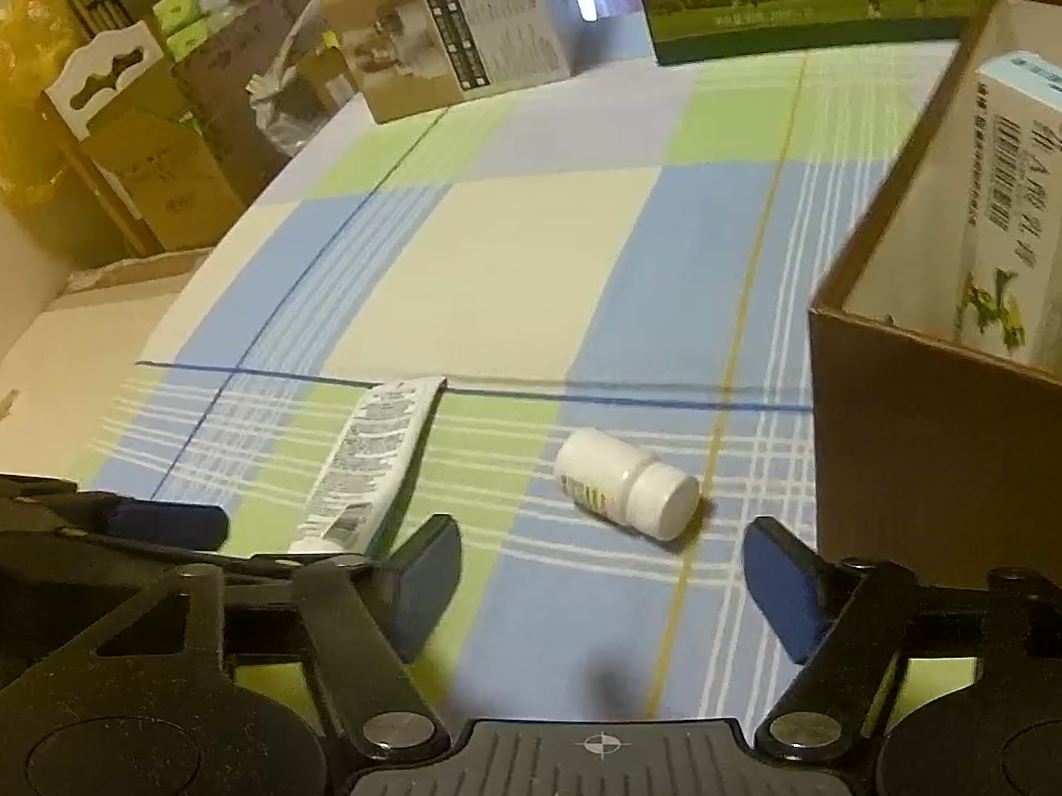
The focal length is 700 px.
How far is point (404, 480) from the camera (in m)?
0.290
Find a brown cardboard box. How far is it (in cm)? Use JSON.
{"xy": [961, 465], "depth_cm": 13.1}
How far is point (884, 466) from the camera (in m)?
0.149
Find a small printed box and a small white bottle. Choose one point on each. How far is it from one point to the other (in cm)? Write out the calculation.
Small printed box: pixel (1043, 125), depth ≈ 15.0 cm
Small white bottle: pixel (610, 477), depth ≈ 23.6 cm
Gap across the image ≈ 15.3 cm
Depth gap = 23.6 - 15.0 = 8.6 cm
Total distance = sqrt(gap across the image^2 + depth gap^2) = sqrt(15.3^2 + 8.6^2) = 17.6 cm
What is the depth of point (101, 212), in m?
1.203
